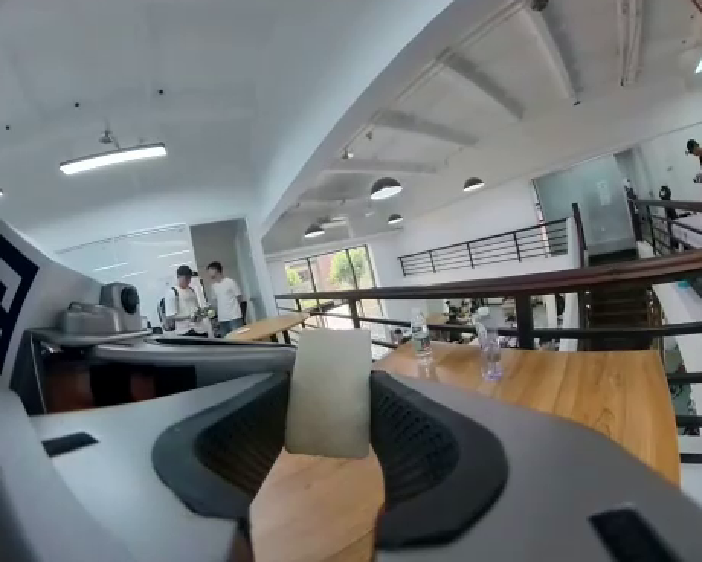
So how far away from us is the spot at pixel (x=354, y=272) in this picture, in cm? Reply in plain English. The depth of the spot at pixel (x=354, y=272) is 691.5cm.
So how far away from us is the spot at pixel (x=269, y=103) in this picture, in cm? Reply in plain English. The depth of the spot at pixel (x=269, y=103) is 210.1cm.
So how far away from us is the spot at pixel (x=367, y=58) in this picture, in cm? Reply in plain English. The depth of the spot at pixel (x=367, y=58) is 93.4cm.
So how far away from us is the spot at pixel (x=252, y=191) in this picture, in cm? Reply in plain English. The depth of the spot at pixel (x=252, y=191) is 320.4cm.
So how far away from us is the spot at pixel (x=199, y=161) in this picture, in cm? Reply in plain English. The depth of the spot at pixel (x=199, y=161) is 275.6cm.
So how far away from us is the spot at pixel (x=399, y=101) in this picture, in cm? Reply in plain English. The depth of the spot at pixel (x=399, y=101) is 308.3cm.
